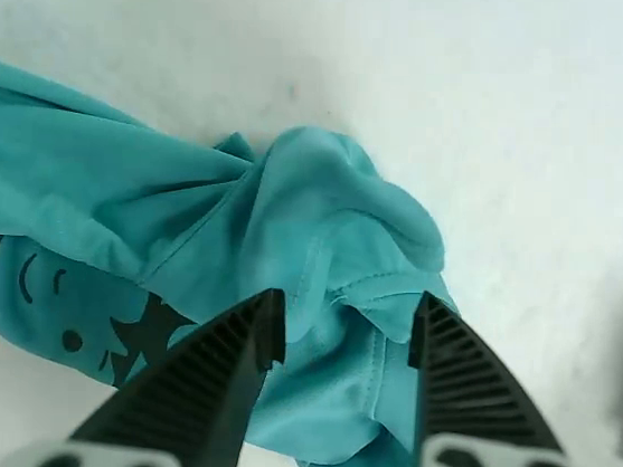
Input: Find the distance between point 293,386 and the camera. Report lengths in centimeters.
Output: Maybe 17.3cm.
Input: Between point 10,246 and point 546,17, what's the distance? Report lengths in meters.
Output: Close to 0.224m.
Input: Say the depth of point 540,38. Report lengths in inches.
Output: Depth: 7.9in.
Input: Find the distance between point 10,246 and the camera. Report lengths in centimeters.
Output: The depth is 18.8cm.
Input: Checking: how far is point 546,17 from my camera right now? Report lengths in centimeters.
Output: The depth is 20.1cm.
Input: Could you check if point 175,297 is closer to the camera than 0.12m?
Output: no
